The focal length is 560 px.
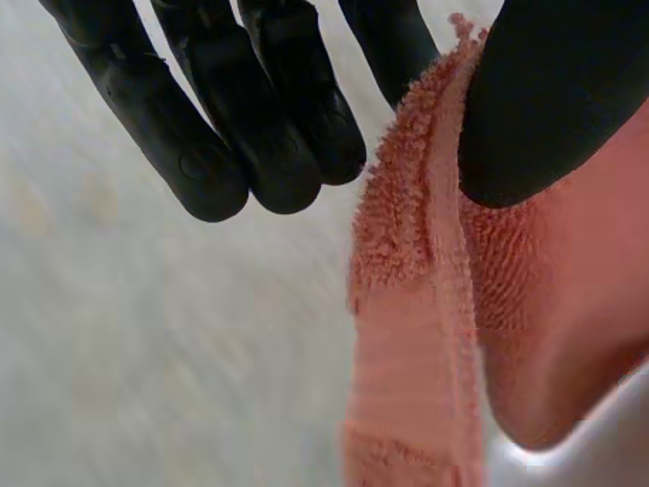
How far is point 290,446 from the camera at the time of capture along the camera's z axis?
51.5cm

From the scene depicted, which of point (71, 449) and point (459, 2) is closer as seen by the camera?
point (71, 449)

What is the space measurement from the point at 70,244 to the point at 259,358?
0.653 feet

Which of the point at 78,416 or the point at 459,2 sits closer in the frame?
the point at 78,416

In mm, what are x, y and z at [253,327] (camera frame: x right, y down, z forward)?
(-65, 78, 525)

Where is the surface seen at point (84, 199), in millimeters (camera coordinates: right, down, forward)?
(-220, -41, 517)

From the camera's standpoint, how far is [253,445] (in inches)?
20.10

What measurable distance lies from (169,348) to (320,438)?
0.160 metres

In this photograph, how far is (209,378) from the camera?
0.512 meters

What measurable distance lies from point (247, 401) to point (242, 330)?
0.210 ft

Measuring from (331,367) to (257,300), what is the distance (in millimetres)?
94

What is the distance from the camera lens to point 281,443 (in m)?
0.514

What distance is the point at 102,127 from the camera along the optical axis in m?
0.529

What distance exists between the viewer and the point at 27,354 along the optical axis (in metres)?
0.491

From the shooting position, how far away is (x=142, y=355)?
1.659ft

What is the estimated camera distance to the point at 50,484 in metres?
0.480

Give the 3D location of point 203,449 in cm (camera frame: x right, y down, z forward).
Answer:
(-10.6, 18.2, 50.3)

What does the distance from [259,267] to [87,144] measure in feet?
0.648

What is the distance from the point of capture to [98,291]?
50.8 cm

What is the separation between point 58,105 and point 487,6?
47.1cm
